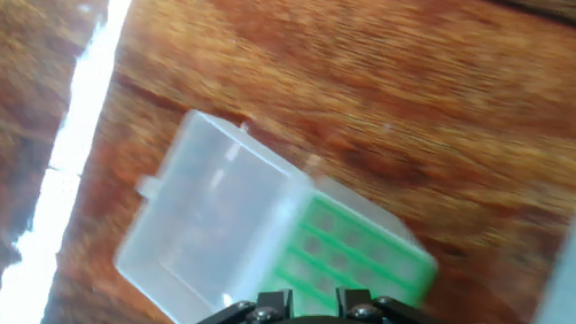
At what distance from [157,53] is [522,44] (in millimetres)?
289

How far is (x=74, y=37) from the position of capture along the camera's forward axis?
43.2 cm

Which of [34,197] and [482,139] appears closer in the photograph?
[482,139]

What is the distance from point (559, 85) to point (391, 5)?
0.477ft

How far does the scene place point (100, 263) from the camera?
0.445m

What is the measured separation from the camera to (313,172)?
1.378ft

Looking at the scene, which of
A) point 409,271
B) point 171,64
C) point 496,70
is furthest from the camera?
point 171,64

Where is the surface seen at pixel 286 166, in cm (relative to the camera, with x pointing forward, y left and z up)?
(40.6, 0.1, -0.3)

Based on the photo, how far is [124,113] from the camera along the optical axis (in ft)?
1.419

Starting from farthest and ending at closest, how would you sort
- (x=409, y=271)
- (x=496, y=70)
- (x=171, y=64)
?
(x=171, y=64), (x=496, y=70), (x=409, y=271)

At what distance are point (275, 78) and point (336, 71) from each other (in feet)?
0.161

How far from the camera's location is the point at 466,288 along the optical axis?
41.4 centimetres

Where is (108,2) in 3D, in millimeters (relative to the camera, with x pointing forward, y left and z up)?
(427, 143, 127)

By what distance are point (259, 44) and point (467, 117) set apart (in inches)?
6.91

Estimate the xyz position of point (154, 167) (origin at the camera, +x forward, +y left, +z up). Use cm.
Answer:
(43.3, 10.9, -0.4)

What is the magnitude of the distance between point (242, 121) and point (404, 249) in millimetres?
190

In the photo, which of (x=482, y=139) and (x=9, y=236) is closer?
(x=482, y=139)

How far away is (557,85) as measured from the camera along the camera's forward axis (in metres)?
0.393

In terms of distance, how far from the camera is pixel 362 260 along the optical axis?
0.285 m

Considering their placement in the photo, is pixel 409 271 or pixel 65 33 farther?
pixel 65 33

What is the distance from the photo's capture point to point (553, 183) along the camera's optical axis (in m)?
0.399

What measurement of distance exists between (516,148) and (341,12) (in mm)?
176

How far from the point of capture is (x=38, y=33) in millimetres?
435
